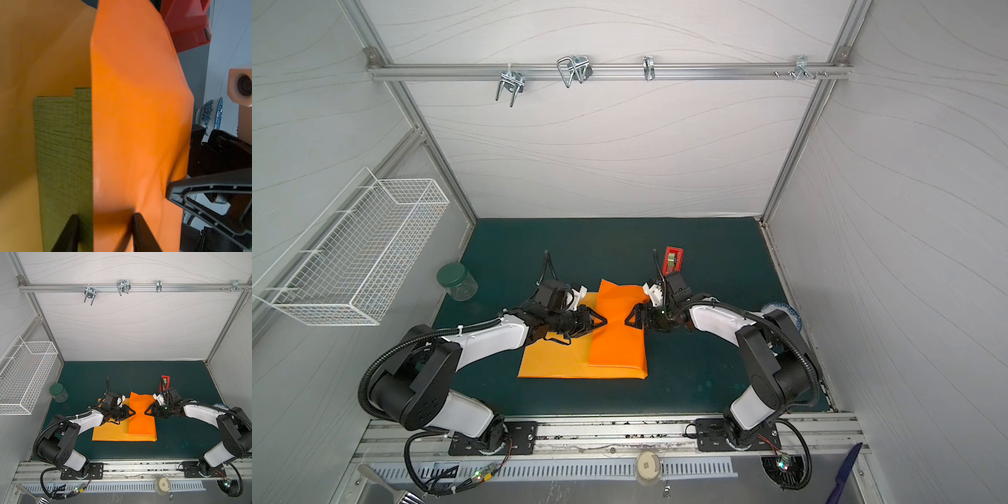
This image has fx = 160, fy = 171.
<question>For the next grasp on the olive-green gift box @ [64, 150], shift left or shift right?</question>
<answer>Left</answer>
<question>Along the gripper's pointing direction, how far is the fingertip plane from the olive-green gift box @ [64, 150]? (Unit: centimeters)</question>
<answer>~1.7 cm</answer>
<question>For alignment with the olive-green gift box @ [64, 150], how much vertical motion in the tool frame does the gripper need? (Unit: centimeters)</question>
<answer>Up 3.9 cm</answer>
